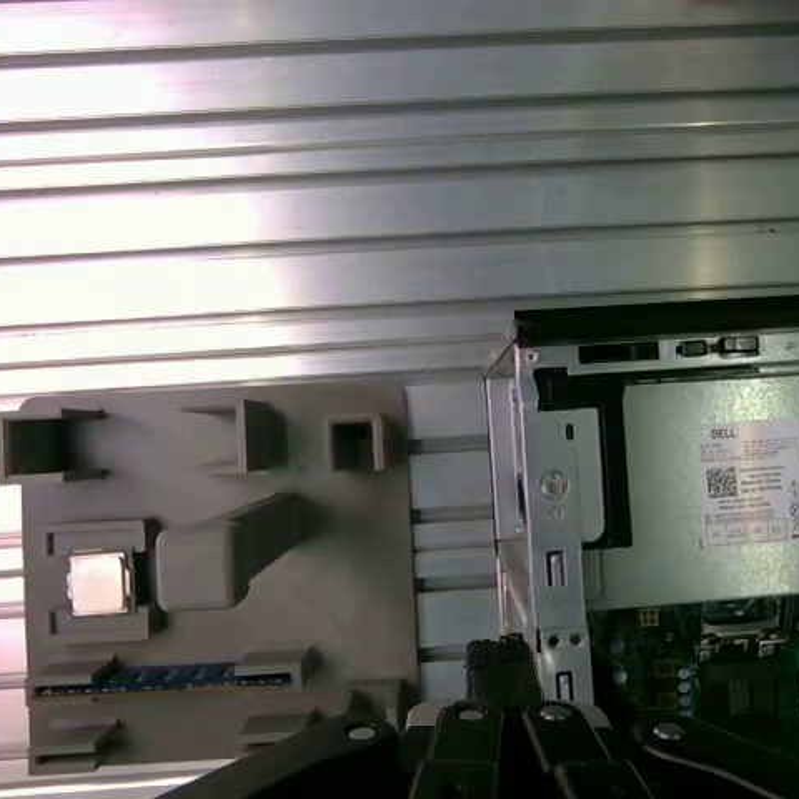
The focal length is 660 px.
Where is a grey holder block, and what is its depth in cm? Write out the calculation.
Position in the image: (207, 561)
Edge pixels: (217, 516), (244, 597)
Apparent size = sqrt((244 - 217)^2 + (597 - 516)^2) = 85 px
Real size: about 3.2 cm
Depth = focal length * real size / apparent size = 660 * 3.2 / 85 = 24.8 cm
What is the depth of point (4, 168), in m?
0.39
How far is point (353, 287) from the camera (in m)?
0.39
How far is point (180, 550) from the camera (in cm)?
23.3
